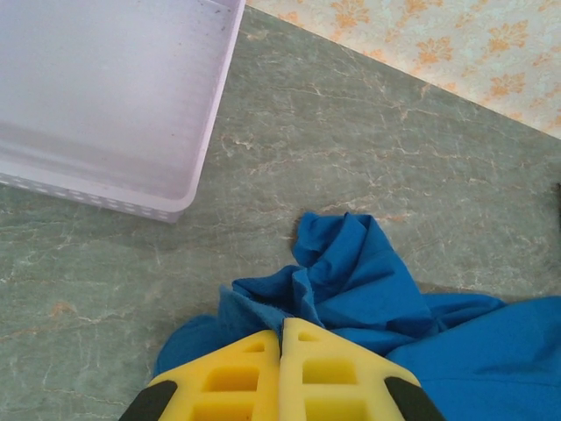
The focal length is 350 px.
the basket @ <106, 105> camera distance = 362 millimeters
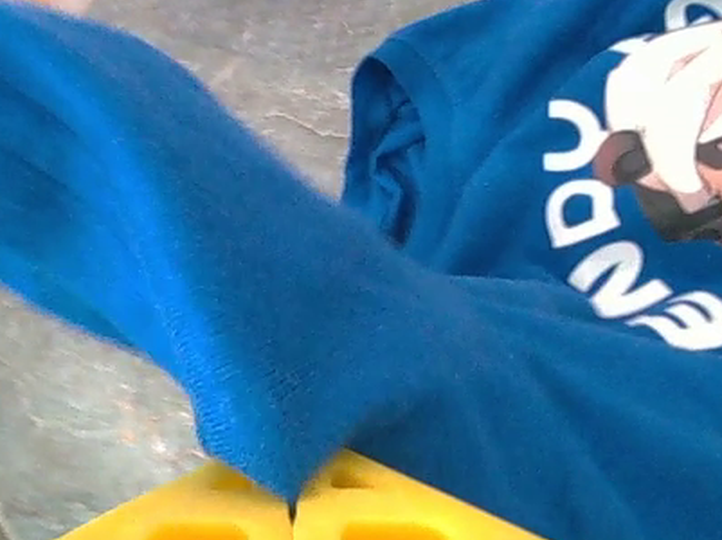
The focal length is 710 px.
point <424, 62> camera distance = 323 millimeters
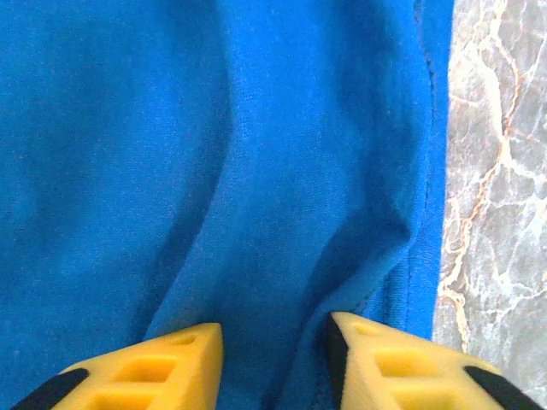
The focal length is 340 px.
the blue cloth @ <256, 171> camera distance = 90 millimeters
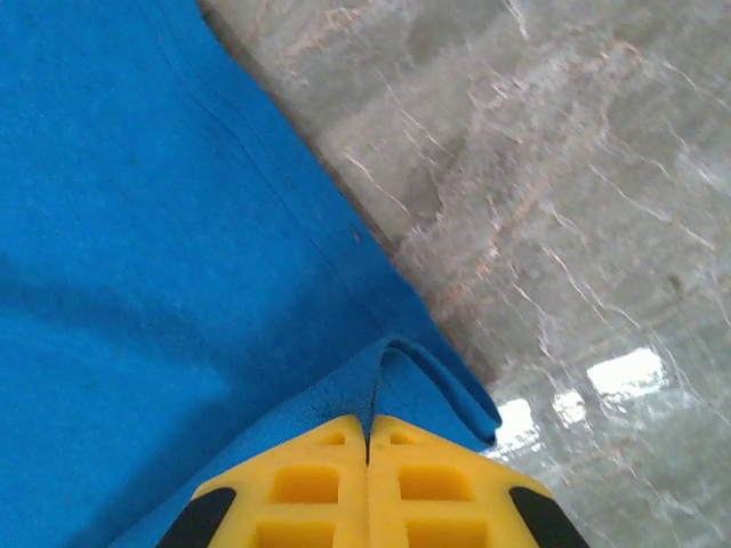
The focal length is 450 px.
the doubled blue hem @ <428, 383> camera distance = 147 millimeters
